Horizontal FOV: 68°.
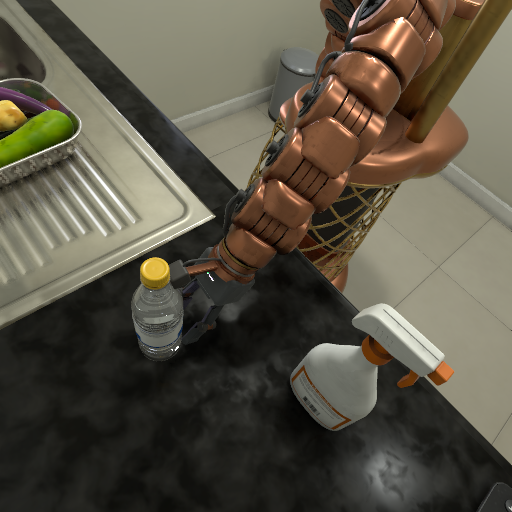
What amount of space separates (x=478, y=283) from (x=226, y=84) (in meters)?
1.69

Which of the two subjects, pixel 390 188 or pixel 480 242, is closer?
pixel 390 188

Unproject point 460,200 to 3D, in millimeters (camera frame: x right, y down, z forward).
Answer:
(1198, -325, 2233)

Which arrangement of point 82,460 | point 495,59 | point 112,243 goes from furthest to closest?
point 495,59 → point 112,243 → point 82,460

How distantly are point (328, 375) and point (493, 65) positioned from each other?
2.07 m

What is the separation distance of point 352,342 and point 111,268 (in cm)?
42.6

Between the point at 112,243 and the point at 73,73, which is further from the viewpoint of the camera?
the point at 73,73

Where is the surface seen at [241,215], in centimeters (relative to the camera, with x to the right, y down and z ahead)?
(-1.7, -4.8, 45.1)

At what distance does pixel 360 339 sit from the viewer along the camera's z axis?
2.141ft

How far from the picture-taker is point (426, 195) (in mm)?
2204

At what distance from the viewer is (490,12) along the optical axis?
0.71 m

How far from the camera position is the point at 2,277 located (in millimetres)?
604

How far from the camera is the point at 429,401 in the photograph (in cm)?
61.2

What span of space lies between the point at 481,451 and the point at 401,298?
123.3 centimetres

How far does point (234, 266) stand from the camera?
490 millimetres

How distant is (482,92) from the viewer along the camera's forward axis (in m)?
1.96

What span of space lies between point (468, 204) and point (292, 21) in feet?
4.73

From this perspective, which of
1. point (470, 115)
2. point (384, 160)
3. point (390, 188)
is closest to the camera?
point (384, 160)

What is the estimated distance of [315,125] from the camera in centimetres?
42.0

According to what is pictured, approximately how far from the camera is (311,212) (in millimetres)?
451

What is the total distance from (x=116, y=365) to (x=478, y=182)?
2285 millimetres

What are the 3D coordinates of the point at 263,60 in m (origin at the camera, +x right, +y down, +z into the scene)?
(0.043, -1.113, 2.169)

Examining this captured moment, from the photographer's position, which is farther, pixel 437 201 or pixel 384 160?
pixel 437 201
